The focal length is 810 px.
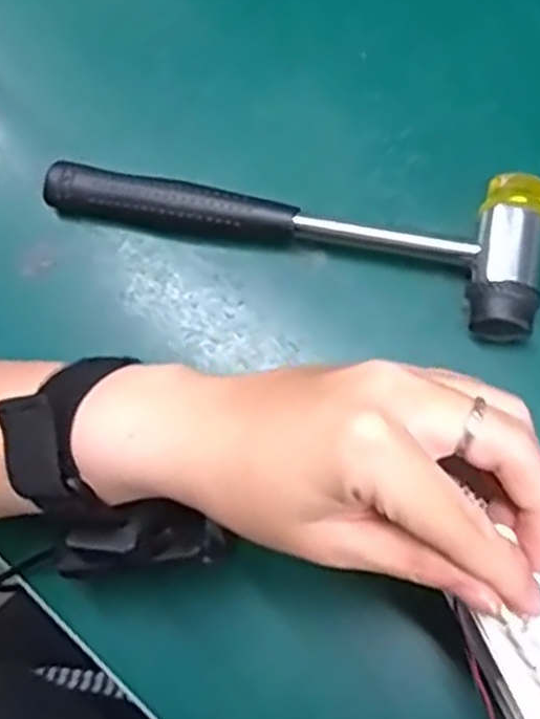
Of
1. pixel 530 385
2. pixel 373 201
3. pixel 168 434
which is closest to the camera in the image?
pixel 168 434

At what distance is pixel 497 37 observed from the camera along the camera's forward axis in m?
0.435

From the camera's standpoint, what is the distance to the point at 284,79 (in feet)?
1.488

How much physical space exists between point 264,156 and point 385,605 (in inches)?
9.60

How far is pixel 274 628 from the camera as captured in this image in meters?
0.411

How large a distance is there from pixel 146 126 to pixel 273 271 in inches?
4.71

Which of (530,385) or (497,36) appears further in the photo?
(497,36)

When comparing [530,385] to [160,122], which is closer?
[530,385]

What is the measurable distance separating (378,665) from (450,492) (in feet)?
0.661

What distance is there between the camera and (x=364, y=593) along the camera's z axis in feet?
1.356

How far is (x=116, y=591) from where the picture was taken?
40.4cm

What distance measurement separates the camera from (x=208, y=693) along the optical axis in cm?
40.2

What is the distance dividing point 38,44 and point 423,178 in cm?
24.3

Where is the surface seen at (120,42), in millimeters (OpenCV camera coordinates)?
(-86, -185, 479)

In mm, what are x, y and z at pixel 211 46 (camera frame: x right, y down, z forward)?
(-32, -179, 466)

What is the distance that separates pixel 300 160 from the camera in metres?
0.437

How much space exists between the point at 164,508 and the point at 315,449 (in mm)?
102

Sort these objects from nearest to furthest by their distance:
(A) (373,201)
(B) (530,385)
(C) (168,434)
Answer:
(C) (168,434)
(B) (530,385)
(A) (373,201)

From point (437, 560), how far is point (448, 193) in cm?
22.8

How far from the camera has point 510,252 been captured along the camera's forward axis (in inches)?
14.31

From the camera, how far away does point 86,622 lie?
1.309 ft

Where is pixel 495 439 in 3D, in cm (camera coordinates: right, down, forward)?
(6.7, 2.4, 23.6)
